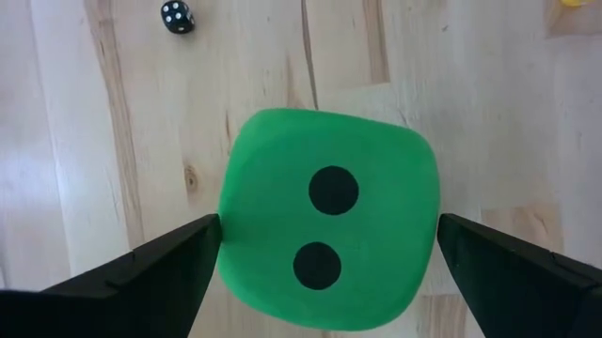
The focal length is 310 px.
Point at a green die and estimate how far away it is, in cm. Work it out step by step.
Location: (329, 202)
Endpoints: (220, 199), (433, 242)
Span in the image = √((433 - 220)² + (242 - 199)²) = 217 px
Real span ≈ 7.6 cm
Distance from the camera = focal length × real span / span in the image = 310 × 7.6 / 217 = 10.9 cm
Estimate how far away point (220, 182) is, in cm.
18.8
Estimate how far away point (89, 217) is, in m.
0.20
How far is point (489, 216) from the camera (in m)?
0.17
